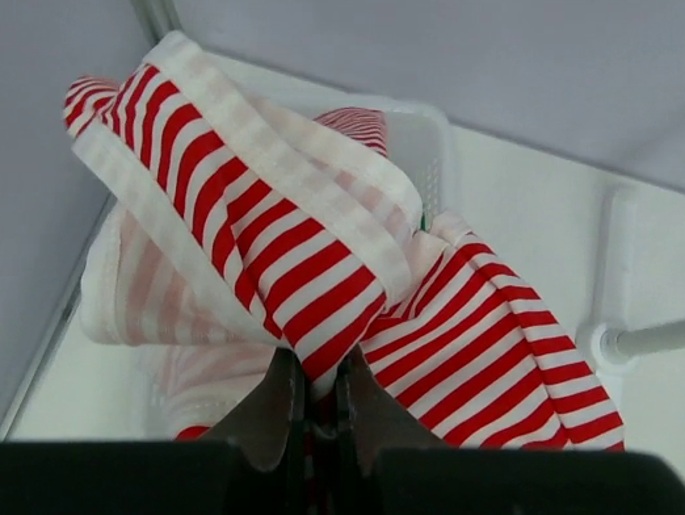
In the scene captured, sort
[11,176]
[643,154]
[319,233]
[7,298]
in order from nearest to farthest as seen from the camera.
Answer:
[319,233], [11,176], [7,298], [643,154]

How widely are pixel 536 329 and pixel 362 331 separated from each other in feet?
0.205

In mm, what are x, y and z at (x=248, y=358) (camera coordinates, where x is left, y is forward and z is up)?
(26, 139, -28)

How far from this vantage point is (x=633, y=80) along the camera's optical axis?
0.476 metres

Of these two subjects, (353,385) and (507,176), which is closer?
(353,385)

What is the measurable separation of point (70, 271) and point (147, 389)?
168 mm

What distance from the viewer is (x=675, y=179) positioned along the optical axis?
588 mm

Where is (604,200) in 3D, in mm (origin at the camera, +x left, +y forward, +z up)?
(-301, 592, 65)

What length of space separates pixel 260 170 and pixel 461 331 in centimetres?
7.3

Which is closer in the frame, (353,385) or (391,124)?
(353,385)

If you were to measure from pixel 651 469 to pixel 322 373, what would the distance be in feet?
0.286

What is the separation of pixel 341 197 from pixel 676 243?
592 mm

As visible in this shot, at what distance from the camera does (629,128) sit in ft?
1.750

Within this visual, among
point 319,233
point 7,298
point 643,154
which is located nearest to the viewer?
point 319,233

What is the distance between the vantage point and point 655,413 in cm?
52.3

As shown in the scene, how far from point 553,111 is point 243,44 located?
354 mm

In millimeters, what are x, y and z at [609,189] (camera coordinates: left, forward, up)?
(-309, 596, 78)

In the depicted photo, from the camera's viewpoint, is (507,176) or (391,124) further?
(507,176)

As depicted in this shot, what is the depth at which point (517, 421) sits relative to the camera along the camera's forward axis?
0.146 m

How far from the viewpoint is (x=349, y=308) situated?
11.9 cm

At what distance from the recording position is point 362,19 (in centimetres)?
50.8

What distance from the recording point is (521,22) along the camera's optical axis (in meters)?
0.455

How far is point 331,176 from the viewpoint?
13.4 centimetres
